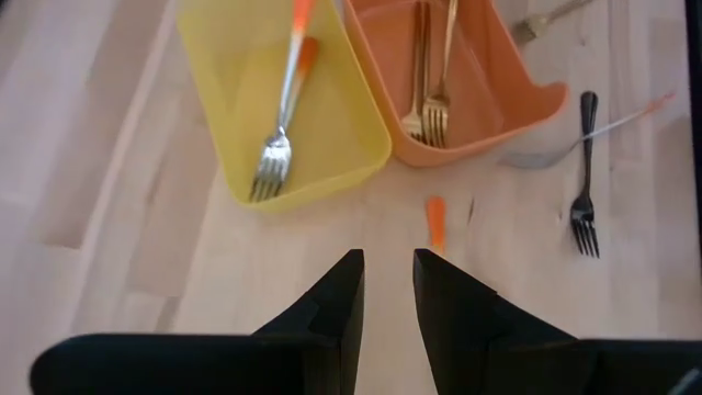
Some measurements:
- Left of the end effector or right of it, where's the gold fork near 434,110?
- Right!
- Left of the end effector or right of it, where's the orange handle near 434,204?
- Right!
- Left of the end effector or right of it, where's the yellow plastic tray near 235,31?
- Left!
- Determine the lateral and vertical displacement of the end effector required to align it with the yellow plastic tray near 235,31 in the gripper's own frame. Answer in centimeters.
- The gripper should go 12.2 centimeters to the left and 9.2 centimeters up.
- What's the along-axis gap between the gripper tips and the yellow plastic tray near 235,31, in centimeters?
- That'd be 26.6 centimeters.
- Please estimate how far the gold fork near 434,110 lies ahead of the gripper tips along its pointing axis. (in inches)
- Close to 9.7 inches.
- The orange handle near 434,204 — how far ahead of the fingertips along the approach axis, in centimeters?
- Estimated 21.3 centimeters.
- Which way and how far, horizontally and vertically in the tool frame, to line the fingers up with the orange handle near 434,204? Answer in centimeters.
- To center the orange handle near 434,204 on the tool axis, the gripper moves 6.4 centimeters to the right and 6.0 centimeters down.
